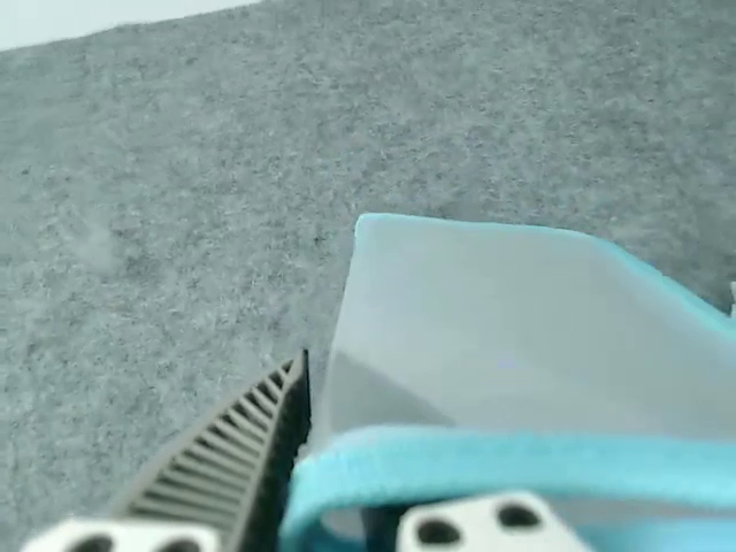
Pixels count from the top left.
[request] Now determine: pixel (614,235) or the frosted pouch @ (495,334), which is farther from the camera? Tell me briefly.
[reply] Of pixel (614,235) and the frosted pouch @ (495,334), the more remote from the camera is pixel (614,235).
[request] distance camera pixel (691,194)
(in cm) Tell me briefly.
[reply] Measured from the camera, pixel (691,194) is 28.3 cm away.
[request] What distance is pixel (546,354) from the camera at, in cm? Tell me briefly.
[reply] Relative to the camera, pixel (546,354) sits at a depth of 20.8 cm.
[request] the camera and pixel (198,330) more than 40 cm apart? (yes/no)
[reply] no
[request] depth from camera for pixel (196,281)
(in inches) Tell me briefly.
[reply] Pixel (196,281) appears at a camera distance of 10.5 in.
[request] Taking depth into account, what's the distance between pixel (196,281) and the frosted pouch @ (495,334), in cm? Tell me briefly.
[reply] distance from pixel (196,281) to the frosted pouch @ (495,334) is roughly 15.1 cm
